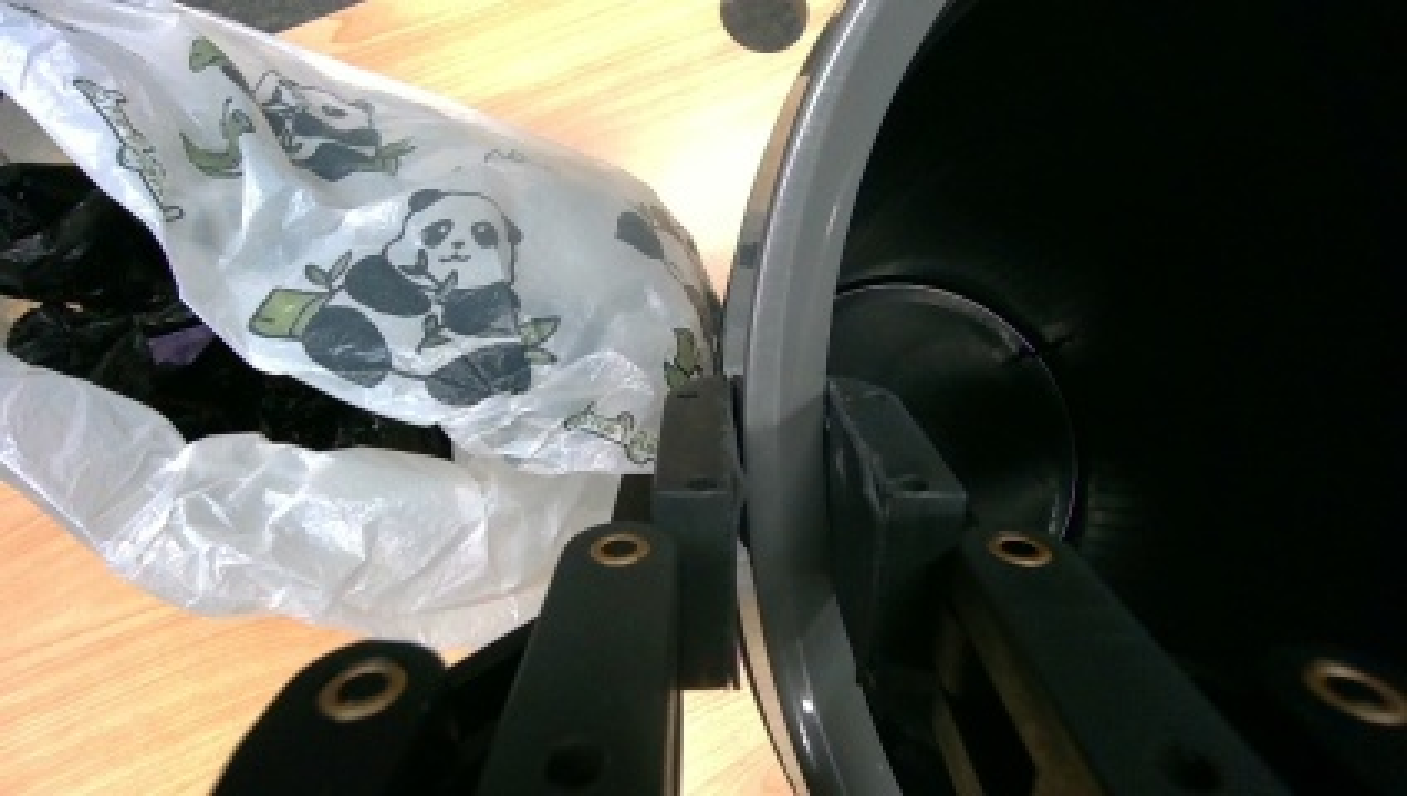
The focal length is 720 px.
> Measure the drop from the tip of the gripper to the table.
264 mm
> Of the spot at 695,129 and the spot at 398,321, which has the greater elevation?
the spot at 398,321
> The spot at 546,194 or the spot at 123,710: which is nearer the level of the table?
the spot at 123,710
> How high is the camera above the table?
376 mm
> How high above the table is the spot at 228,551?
193 mm
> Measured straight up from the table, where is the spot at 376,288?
178 mm
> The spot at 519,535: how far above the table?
151 mm
